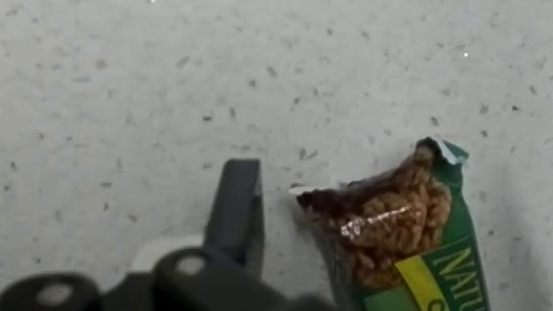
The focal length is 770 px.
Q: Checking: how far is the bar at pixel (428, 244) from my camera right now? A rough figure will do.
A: The distance from the camera to the bar at pixel (428, 244) is 221 mm.
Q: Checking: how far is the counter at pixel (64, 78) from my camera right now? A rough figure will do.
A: The distance from the camera to the counter at pixel (64, 78) is 218 mm.
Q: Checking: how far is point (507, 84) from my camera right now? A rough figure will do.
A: The distance from the camera to point (507, 84) is 237 mm.
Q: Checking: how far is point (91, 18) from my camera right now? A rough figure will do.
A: The distance from the camera to point (91, 18) is 215 mm.
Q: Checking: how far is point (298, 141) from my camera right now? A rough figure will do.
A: The distance from the camera to point (298, 141) is 233 mm.
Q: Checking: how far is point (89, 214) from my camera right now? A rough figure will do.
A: The distance from the camera to point (89, 214) is 230 mm.
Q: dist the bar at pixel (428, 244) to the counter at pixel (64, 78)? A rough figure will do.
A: As the crow flies, the bar at pixel (428, 244) to the counter at pixel (64, 78) is 113 mm.
